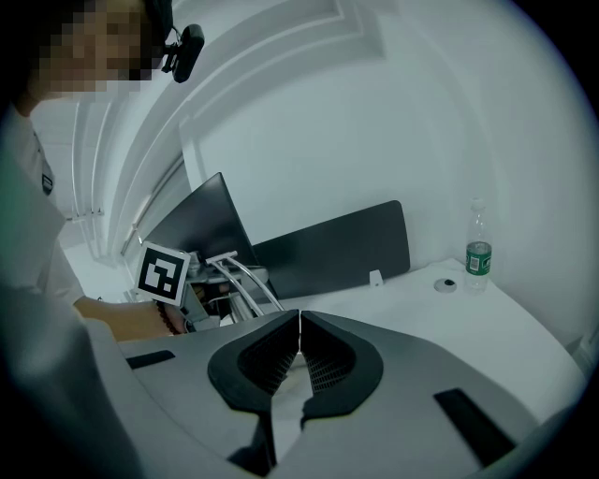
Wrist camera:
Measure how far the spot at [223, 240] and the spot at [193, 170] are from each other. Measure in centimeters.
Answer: 46.0 centimeters.
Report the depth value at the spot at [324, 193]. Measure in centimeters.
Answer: 44.0 centimeters.
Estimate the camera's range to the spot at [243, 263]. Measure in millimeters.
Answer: 345 millimeters.
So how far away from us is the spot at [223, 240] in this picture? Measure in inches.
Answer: 13.2 inches.
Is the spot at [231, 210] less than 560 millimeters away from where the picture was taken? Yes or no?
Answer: Yes.
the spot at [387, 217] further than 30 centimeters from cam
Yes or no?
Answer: Yes.
